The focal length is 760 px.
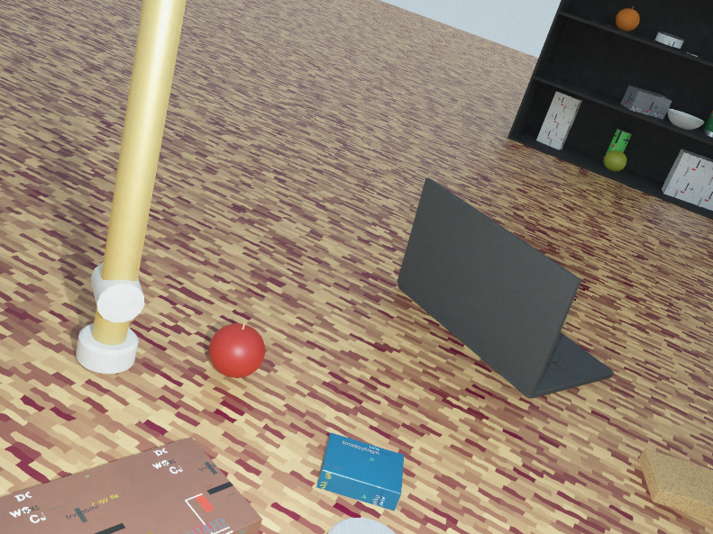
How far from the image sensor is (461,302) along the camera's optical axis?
1.23 metres

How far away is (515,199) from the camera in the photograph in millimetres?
2047

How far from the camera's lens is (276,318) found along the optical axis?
1.14 meters

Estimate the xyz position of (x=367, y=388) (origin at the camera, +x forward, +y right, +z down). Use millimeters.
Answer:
(1048, 15, 167)

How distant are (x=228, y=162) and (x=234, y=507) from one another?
1.05m

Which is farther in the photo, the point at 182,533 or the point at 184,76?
the point at 184,76

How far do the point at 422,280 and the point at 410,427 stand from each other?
35.8cm

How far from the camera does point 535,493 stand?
95.1 centimetres

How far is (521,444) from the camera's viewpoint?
103.6cm

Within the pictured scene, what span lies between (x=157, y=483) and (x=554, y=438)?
57.7cm

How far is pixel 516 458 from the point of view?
3.290 ft

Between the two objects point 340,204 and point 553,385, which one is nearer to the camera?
point 553,385

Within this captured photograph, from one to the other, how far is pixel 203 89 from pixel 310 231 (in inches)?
33.49

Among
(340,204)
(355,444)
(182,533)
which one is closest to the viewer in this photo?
(182,533)

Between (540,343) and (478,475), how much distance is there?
25.0 centimetres

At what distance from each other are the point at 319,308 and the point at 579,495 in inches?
18.66

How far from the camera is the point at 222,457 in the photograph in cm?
84.6

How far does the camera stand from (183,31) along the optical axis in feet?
8.84

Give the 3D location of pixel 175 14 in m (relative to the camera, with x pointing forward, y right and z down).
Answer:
(0.750, -0.178, -0.248)

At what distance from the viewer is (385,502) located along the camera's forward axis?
2.771ft

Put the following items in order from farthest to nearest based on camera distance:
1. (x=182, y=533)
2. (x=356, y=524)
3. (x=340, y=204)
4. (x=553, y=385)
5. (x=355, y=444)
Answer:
(x=340, y=204) > (x=553, y=385) > (x=355, y=444) > (x=356, y=524) > (x=182, y=533)

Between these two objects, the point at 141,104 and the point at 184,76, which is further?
the point at 184,76

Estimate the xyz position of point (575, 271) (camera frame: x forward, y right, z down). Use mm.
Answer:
(1691, 486, 10)
